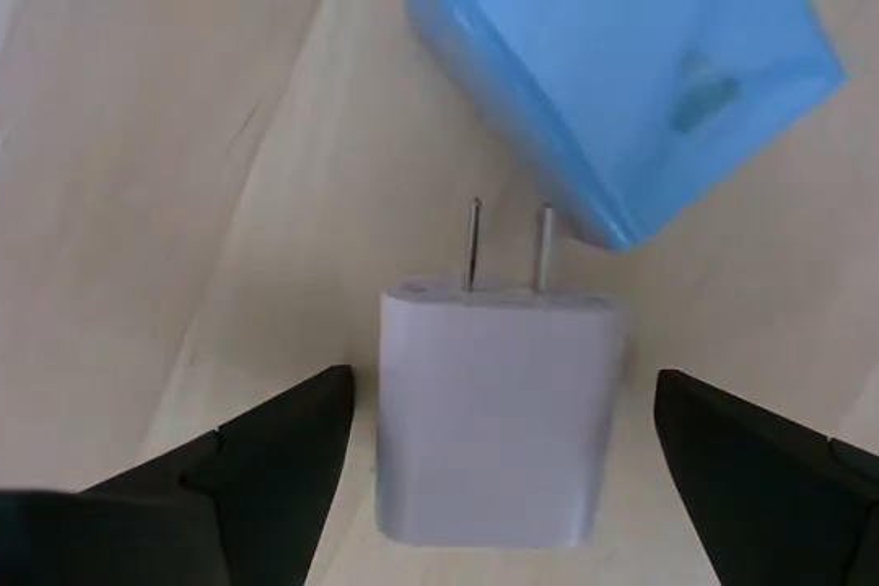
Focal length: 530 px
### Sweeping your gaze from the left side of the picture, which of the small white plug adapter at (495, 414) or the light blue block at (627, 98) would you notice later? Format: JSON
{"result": "the light blue block"}

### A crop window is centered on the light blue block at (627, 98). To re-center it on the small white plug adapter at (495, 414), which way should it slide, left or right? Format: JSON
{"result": "left"}

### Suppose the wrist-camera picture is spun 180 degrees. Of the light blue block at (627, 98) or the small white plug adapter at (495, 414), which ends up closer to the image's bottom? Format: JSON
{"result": "the light blue block"}

